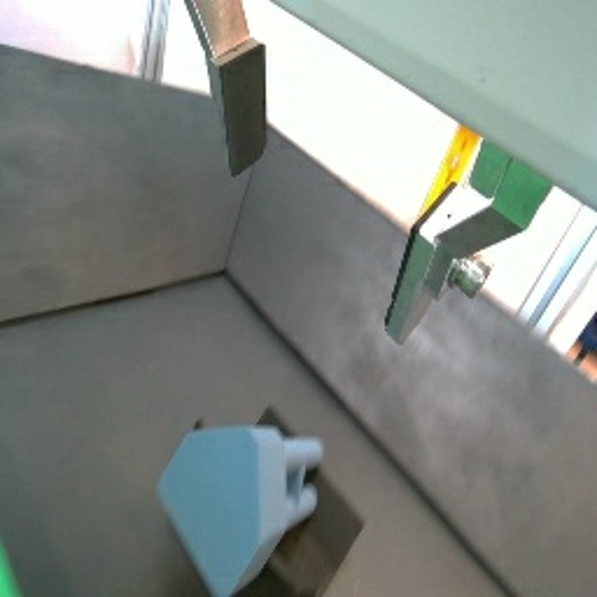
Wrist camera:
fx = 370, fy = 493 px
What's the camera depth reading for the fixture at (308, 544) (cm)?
31.5 cm

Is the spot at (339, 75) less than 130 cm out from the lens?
yes

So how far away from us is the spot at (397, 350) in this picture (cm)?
46.4 cm

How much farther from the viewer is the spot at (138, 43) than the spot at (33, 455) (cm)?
63.1 cm

